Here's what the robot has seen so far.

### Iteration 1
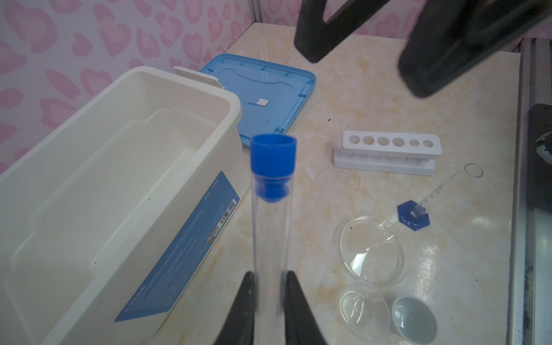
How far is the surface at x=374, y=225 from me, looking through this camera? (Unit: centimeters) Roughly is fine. 30cm.
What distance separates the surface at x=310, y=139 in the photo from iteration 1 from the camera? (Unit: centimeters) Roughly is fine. 40cm.

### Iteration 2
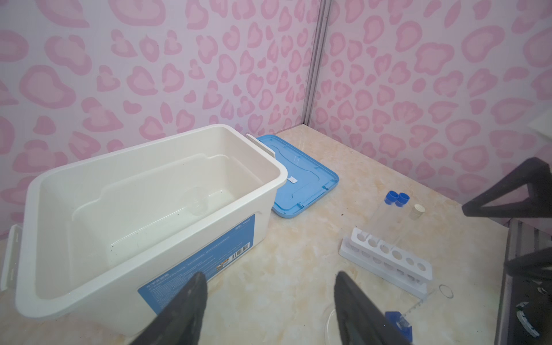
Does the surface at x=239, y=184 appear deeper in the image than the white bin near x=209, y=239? Yes.
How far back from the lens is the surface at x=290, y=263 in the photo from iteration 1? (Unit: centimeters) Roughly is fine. 29cm.

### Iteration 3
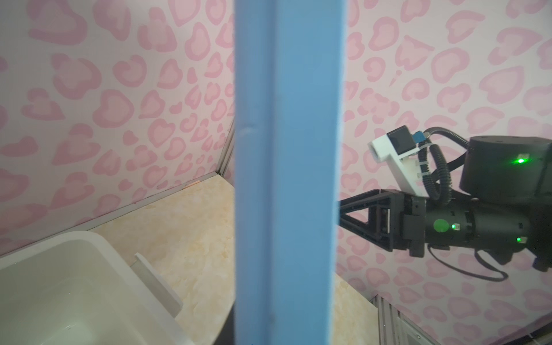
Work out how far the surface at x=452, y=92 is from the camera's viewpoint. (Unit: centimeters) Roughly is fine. 48cm.
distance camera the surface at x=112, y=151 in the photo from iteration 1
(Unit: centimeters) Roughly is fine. 32cm.

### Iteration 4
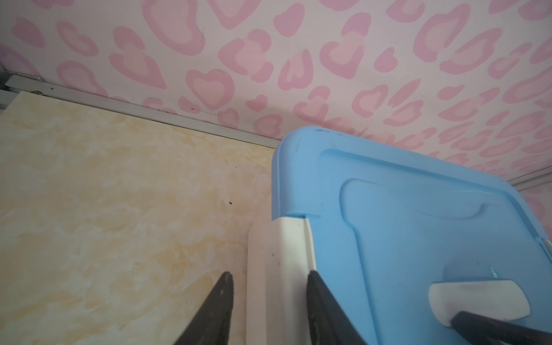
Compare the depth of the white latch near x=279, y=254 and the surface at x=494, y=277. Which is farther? The surface at x=494, y=277.
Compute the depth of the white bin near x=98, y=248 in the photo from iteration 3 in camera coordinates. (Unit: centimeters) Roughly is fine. 24cm.
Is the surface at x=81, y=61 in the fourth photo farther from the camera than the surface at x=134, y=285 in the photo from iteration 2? Yes.
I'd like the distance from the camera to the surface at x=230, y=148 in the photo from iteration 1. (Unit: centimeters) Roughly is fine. 25cm.
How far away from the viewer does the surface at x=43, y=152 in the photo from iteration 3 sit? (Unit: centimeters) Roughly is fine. 31cm.
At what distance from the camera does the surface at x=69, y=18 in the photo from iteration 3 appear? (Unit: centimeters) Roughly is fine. 26cm.
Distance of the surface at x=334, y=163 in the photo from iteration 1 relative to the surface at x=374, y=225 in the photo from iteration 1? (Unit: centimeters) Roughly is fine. 12cm.
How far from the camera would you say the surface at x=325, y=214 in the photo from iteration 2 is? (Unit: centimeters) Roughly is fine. 49cm.
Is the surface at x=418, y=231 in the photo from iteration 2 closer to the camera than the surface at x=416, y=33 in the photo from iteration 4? No.
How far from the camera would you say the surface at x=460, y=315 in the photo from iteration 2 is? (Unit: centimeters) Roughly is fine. 34cm.
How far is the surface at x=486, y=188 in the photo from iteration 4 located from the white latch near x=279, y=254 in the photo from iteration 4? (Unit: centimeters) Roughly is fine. 26cm.
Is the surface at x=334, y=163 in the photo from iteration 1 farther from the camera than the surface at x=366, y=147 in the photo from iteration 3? No.
